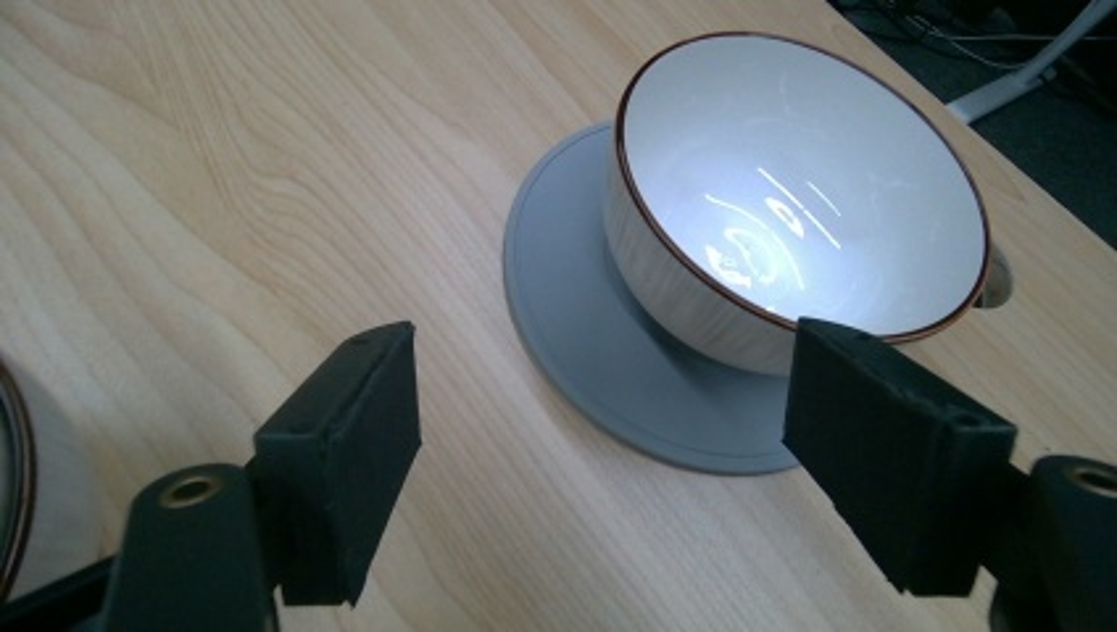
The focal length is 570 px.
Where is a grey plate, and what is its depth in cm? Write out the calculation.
Position in the image: (691, 409)
Edges: (527, 179), (732, 473)
Size in pixels = √((732 − 527)² + (473 − 179)²) = 358 px
Physical size ≈ 13.3 cm
Distance = focal length × physical size / size in pixels = 570 × 13.3 / 358 = 21.2 cm
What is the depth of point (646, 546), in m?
0.18
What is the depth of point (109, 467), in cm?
16.0
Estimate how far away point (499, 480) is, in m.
0.18
